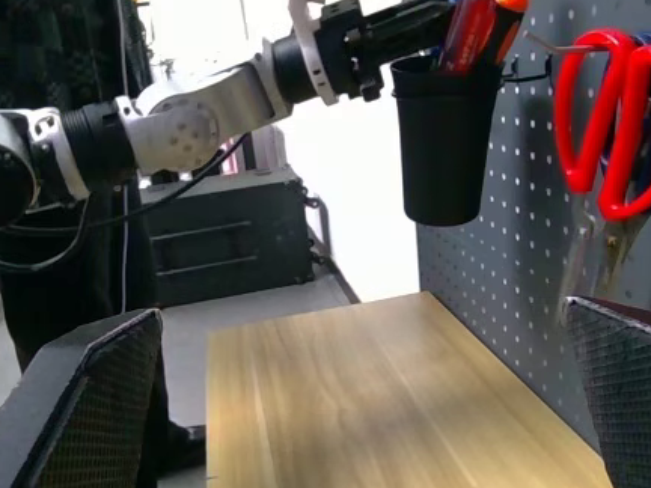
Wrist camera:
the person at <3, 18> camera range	76.6 centimeters
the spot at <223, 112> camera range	41.0 centimeters
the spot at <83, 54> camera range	81.8 centimeters
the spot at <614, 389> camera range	8.7 centimeters
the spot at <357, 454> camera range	46.1 centimeters
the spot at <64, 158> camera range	39.5 centimeters
